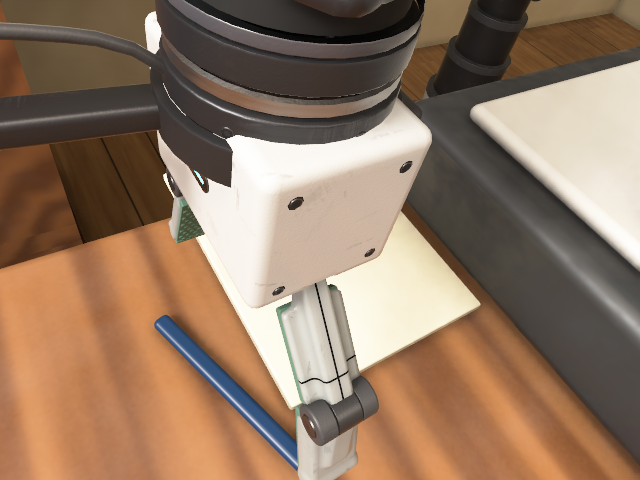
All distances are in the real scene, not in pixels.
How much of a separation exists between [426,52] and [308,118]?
2254 millimetres

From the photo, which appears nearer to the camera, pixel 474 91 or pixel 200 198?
pixel 200 198

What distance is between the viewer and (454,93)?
396 millimetres

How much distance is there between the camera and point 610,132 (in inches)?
14.55

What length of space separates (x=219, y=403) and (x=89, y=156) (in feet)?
4.318

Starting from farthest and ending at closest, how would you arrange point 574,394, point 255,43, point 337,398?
point 574,394
point 337,398
point 255,43

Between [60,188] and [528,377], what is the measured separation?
1.383ft

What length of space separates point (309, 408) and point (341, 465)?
0.053 m

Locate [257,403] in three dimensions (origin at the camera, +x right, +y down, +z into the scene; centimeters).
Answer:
(-3.8, 10.0, 29.0)

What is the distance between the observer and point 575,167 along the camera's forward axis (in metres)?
0.332

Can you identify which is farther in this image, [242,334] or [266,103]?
[242,334]

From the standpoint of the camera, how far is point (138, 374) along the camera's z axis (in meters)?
0.295

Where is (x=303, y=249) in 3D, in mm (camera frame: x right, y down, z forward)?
(-4, 3, 129)

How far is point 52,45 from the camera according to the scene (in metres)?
1.337

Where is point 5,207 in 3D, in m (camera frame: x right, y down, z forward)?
(-0.275, -0.028, 0.415)

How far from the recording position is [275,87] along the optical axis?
0.321 ft

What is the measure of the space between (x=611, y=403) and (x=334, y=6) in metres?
0.325

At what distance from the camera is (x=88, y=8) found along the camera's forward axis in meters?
1.315

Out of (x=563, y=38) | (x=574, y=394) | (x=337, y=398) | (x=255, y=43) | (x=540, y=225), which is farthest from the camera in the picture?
(x=563, y=38)

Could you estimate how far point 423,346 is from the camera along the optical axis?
343mm

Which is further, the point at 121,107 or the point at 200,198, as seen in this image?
the point at 200,198

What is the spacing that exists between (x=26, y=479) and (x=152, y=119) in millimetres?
234

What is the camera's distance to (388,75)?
0.350 feet
